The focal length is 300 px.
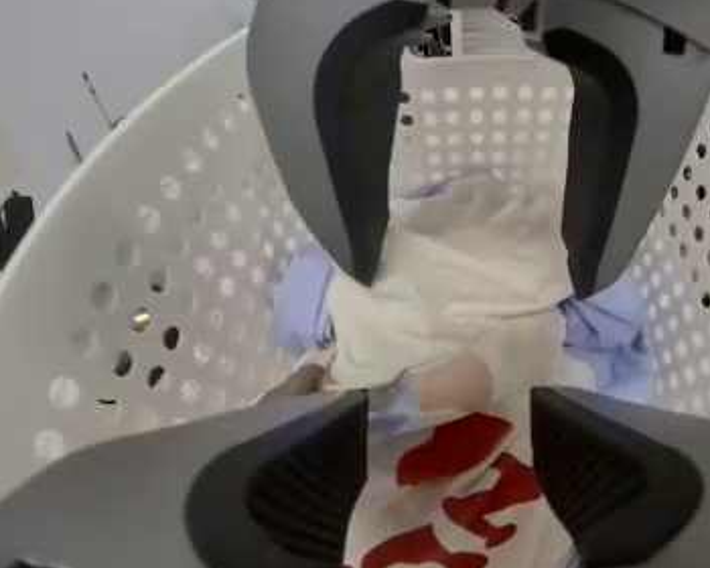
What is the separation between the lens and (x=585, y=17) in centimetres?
4.6

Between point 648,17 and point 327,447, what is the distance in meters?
0.129

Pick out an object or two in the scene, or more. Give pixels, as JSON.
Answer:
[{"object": "pale blue cloth", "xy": [305, 301]}, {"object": "perforated wall", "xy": [155, 321]}]

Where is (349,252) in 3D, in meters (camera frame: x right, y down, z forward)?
(-0.002, -0.012, 0.117)

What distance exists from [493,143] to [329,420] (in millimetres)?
188

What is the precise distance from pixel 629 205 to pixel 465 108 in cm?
12.1

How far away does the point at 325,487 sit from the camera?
0.057m

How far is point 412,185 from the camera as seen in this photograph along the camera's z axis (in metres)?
0.205

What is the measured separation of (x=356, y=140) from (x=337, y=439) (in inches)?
3.55

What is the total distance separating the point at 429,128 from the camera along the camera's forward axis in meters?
0.174

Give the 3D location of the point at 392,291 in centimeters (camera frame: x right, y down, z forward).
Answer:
(1.4, 0.3, 11.8)

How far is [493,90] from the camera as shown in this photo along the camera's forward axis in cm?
14.7

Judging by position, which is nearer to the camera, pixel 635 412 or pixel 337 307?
pixel 635 412

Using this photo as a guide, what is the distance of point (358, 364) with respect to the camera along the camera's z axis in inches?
4.88

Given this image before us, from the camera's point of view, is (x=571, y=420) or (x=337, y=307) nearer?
(x=571, y=420)

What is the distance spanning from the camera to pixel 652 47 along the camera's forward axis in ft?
0.141

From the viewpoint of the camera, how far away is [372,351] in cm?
12.3

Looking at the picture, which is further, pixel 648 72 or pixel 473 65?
pixel 473 65
